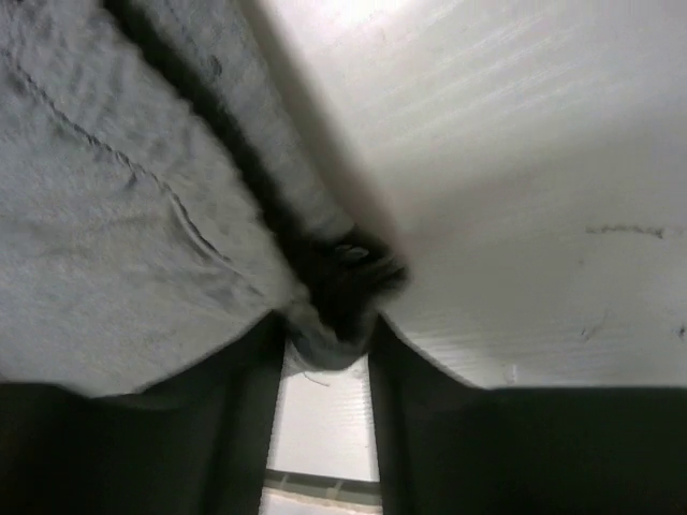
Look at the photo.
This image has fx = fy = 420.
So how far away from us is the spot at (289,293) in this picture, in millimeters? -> around 141 millimeters
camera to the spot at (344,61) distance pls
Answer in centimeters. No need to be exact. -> around 9 centimeters
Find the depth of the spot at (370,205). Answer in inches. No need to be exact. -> around 5 inches
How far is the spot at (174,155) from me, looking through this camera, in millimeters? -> around 125 millimeters
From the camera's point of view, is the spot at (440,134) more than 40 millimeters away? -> yes
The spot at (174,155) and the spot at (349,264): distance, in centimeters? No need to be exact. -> around 6 centimeters
